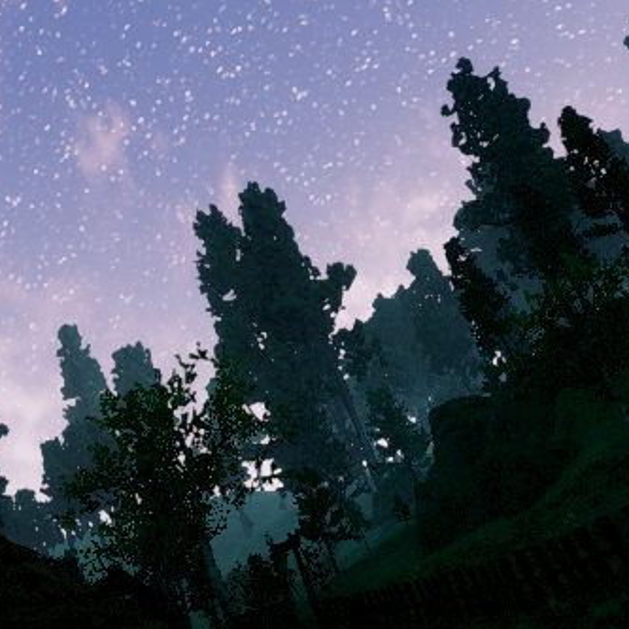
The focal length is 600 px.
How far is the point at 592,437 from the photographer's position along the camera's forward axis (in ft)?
138

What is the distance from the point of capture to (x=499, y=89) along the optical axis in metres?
83.0

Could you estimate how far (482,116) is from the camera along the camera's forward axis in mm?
81745

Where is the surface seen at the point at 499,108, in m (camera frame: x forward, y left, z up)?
(83.08, -22.94, 25.27)

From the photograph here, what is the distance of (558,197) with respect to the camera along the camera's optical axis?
7596 centimetres

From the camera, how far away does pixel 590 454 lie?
126 ft

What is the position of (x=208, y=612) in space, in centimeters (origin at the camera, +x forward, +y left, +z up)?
(5368, 1006, -2850)

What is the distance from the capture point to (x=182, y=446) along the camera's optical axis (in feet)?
112

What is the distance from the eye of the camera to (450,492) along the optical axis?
4492 cm

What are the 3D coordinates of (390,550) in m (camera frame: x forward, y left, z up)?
(58.44, -7.41, -23.67)

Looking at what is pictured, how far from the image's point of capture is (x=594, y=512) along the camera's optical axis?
26.4 metres

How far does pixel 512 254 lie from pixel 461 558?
53.3 metres

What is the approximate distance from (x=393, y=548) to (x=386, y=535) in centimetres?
1390

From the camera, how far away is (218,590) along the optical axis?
31.0 metres
